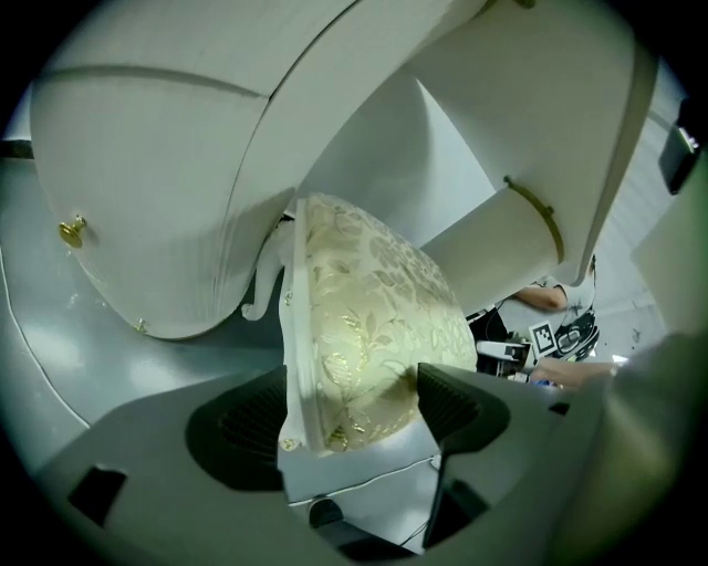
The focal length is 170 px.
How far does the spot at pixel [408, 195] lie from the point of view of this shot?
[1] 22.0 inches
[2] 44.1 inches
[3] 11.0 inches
1
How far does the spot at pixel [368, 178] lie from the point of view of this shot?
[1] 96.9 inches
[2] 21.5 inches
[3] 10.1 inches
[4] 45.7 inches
2
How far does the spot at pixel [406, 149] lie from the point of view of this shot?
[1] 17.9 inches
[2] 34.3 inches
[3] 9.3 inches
1
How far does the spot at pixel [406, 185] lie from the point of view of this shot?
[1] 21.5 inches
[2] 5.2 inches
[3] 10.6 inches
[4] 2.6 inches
1
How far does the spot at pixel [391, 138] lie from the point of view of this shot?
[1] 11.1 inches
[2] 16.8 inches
2
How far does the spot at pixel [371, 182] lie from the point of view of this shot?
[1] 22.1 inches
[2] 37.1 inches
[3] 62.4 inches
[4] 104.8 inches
1
